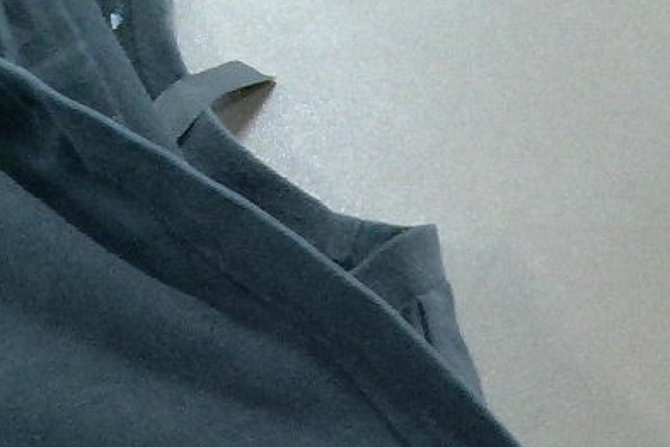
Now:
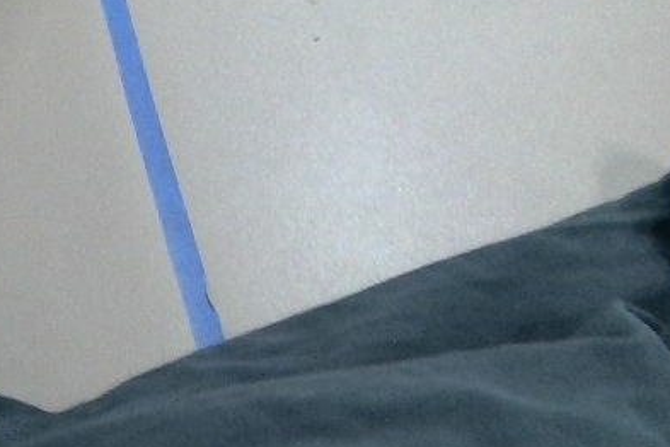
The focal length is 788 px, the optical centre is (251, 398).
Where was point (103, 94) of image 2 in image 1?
out of view
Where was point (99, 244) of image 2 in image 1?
out of view
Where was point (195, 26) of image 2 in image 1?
out of view
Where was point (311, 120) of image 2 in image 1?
out of view
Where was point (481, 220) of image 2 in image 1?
out of view
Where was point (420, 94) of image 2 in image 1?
out of view
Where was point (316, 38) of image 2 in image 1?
out of view
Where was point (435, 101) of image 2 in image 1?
out of view
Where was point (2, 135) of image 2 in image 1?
out of view
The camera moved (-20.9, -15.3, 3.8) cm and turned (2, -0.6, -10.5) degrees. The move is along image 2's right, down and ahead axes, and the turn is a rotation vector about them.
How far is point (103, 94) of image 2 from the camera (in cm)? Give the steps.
In image 1: out of view, so can't triangulate
Depth by eye ≈ 31.6 cm
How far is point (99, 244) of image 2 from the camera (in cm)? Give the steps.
In image 1: out of view, so can't triangulate
Depth by eye ≈ 28.5 cm
